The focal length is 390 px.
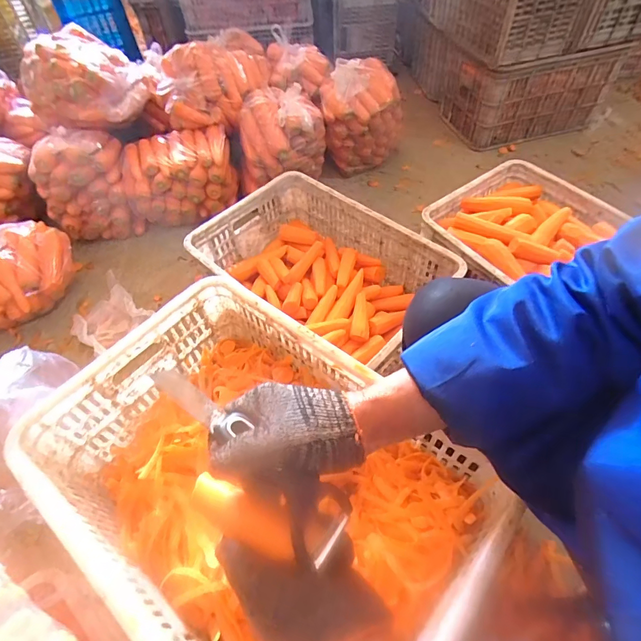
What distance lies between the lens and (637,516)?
0.774ft

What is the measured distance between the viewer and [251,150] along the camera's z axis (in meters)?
1.233

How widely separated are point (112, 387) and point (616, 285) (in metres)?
0.701

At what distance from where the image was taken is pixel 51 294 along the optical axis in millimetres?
1086

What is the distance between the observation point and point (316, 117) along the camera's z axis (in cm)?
119.1

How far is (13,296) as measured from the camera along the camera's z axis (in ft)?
3.357

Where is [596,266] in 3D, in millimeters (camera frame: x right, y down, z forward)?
(217, -43, 307)

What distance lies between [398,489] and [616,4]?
1.511 m

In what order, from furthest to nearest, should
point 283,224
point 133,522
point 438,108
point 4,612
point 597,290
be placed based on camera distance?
point 438,108 → point 283,224 → point 133,522 → point 4,612 → point 597,290

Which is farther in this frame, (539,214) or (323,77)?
(323,77)

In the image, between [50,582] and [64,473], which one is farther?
[64,473]

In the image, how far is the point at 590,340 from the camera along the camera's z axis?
30.2 centimetres

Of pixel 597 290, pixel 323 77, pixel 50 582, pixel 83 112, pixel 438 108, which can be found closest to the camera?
pixel 597 290

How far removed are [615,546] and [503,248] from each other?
632 millimetres

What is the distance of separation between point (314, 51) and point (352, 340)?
107.9 cm

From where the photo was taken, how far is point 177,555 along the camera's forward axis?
551 mm

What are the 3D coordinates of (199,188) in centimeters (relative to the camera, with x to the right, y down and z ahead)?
(-37.6, -41.0, 121.7)

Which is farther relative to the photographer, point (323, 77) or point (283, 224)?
point (323, 77)

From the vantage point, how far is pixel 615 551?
0.254 meters

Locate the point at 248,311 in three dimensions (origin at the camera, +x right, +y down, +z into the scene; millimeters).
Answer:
(-132, -16, 720)

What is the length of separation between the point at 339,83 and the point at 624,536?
1.307m

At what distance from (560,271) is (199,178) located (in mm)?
1110

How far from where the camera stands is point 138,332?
0.659 meters
